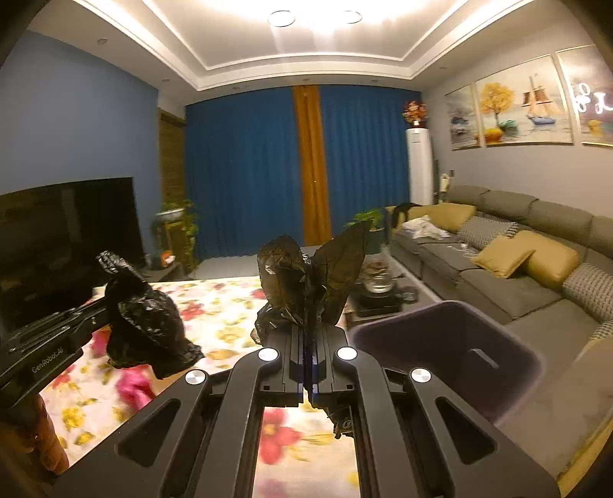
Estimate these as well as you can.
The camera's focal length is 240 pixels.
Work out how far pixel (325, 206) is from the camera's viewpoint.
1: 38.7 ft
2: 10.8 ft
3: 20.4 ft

2: 10.8 ft

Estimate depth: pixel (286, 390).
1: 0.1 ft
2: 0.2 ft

2: 0.2 ft

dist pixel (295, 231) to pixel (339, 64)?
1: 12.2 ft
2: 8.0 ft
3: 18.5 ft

2: 8.0 ft

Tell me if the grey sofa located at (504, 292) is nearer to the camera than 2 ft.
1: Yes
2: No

2: No

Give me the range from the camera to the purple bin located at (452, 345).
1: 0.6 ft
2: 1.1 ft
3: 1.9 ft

2: 1.1 ft

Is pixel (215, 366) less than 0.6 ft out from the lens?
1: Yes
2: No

2: No

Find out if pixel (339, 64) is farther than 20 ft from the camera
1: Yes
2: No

2: No

